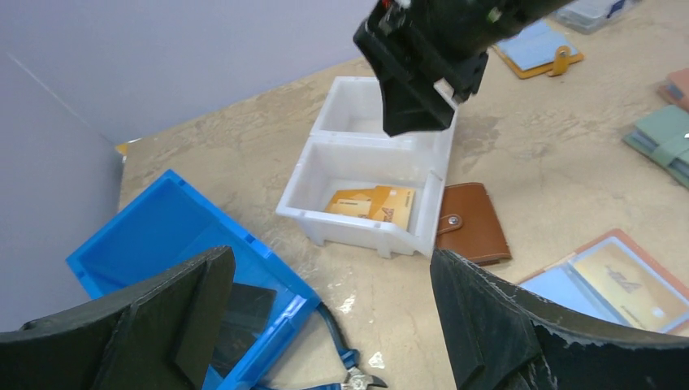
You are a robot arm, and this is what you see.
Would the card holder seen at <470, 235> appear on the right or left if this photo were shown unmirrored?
right
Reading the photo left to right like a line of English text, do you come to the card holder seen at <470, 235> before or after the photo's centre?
after
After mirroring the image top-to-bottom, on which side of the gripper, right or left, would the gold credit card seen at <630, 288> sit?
right
